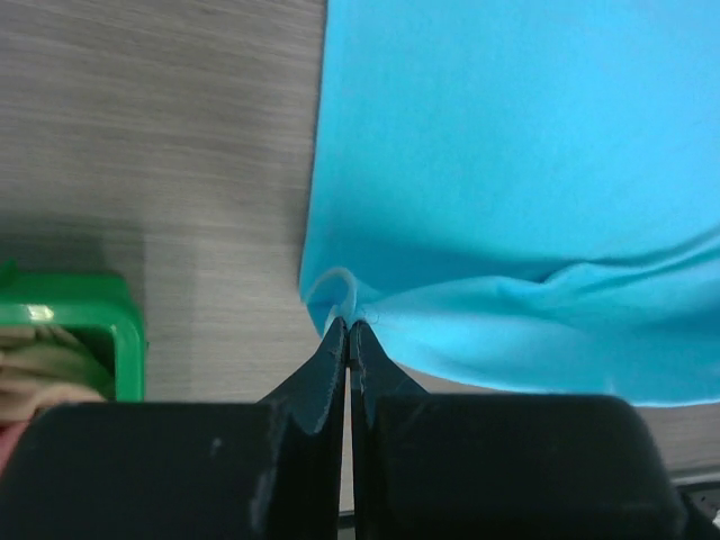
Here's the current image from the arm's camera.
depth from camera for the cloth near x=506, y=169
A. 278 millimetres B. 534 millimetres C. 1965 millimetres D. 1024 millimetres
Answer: A
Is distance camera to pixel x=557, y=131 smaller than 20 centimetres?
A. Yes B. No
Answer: B
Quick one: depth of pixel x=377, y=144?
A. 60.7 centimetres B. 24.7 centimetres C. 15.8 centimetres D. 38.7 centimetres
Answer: B
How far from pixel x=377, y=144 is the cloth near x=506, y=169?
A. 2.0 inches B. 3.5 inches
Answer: B
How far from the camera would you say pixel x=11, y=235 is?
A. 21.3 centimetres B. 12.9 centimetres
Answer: A
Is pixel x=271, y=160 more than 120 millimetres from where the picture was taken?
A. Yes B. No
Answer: A
